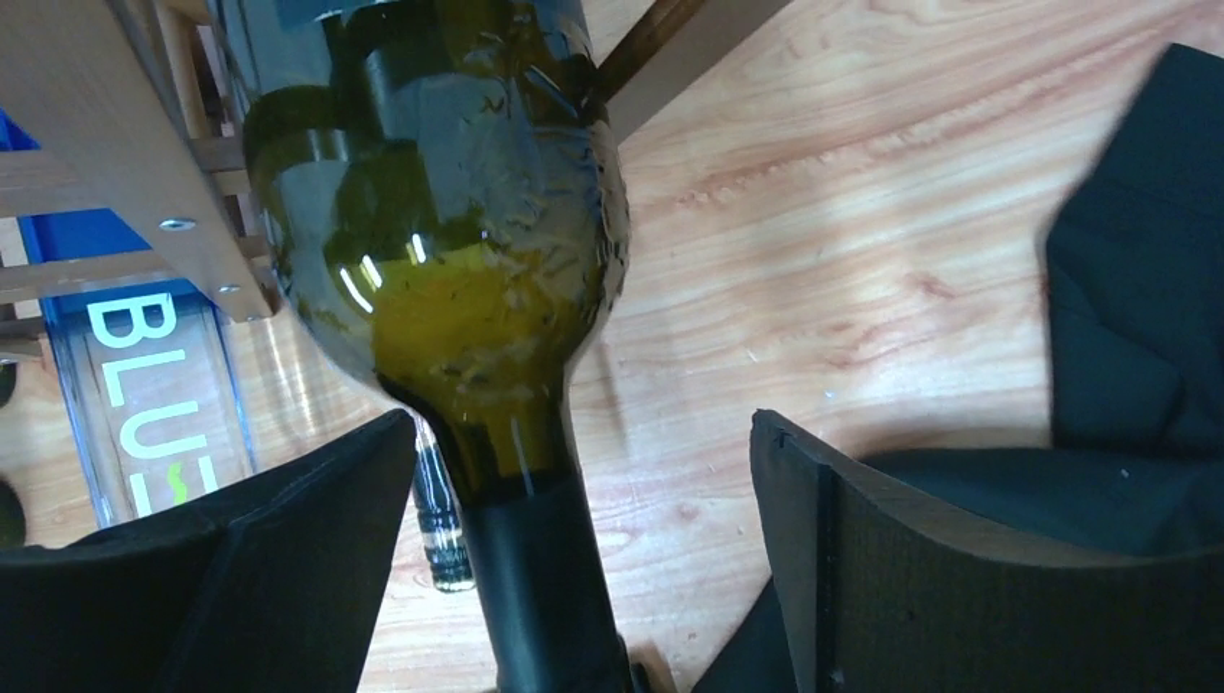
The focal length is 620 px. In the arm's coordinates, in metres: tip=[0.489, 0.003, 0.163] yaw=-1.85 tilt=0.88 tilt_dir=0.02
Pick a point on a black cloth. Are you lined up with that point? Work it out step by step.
Black cloth: pixel (1119, 491)
Going straight down, the gripper lands at: (581, 424)
Error right in the image ~ 0.150 m
Error up in the image ~ -0.032 m
Image right, in the arm's axes = (cos(yaw), sin(yaw)) = (cos(-1.85), sin(-1.85)) = (-0.276, -0.961)
Image up, in the arm's axes = (-sin(yaw), cos(yaw)) = (0.961, -0.276)
Move = error right * image right + error up * image up = 0.150 * (-0.276, -0.961) + (-0.032) * (0.961, -0.276) = (-0.072, -0.135) m
Goal = tip + move = (0.489, 0.003) + (-0.072, -0.135) = (0.417, -0.132) m
Distance to move = sqrt((-0.072)**2 + (-0.135)**2) = 0.153 m
Lined up (within 0.02 m)? 0.153 >= 0.02, so no
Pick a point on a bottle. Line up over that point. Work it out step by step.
Bottle: pixel (430, 145)
Going straight down, the gripper lands at: (581, 424)
Error right in the image ~ -0.007 m
Error up in the image ~ 0.054 m
Image right, in the arm's axes = (cos(yaw), sin(yaw)) = (cos(-1.85), sin(-1.85)) = (-0.276, -0.961)
Image up, in the arm's axes = (-sin(yaw), cos(yaw)) = (0.961, -0.276)
Move = error right * image right + error up * image up = -0.007 * (-0.276, -0.961) + 0.054 * (0.961, -0.276) = (0.054, -0.008) m
Goal = tip + move = (0.489, 0.003) + (0.054, -0.008) = (0.543, -0.005) m
Distance to move = sqrt(0.054**2 + (-0.008)**2) = 0.055 m
Lined up to begin with (within 0.02 m)? 0.055 >= 0.02, so no
